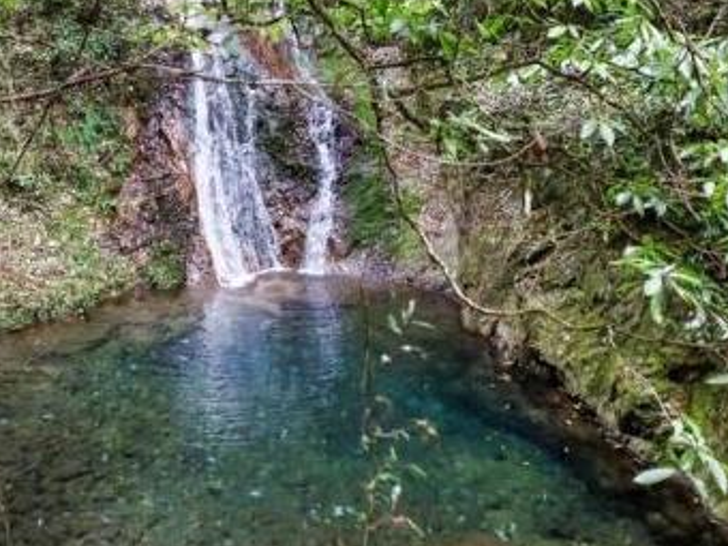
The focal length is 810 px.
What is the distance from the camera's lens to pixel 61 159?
13597 millimetres

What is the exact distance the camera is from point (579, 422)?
7.59m

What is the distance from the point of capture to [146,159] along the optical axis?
47.5 ft

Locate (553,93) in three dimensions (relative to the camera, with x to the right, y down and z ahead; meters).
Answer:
(1.41, -1.34, 6.03)

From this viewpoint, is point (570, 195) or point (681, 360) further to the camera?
point (570, 195)

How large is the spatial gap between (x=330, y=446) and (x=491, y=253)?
380 cm

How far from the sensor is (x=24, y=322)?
1073 cm

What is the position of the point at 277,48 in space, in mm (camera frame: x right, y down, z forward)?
(-1758, -4557, 16389)

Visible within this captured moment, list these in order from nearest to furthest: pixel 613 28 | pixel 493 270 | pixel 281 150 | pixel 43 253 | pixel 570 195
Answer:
pixel 613 28 < pixel 570 195 < pixel 493 270 < pixel 43 253 < pixel 281 150

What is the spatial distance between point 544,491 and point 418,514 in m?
1.08

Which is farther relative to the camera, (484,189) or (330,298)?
(330,298)

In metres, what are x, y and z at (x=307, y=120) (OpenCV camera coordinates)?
(-1.11, -2.97, 15.80)

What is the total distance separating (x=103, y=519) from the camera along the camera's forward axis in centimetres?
594

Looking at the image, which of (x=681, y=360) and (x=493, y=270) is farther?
(x=493, y=270)

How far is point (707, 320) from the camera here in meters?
2.08

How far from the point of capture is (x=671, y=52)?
2.25 m

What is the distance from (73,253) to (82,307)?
1231 mm

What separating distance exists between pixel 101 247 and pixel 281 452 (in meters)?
7.19

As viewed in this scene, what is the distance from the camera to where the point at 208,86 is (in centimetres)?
1521

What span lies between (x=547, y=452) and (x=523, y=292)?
89.3 inches

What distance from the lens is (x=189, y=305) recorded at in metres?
12.4

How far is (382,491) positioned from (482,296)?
3.90 m

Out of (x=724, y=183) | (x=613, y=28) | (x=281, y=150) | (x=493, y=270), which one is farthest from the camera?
(x=281, y=150)
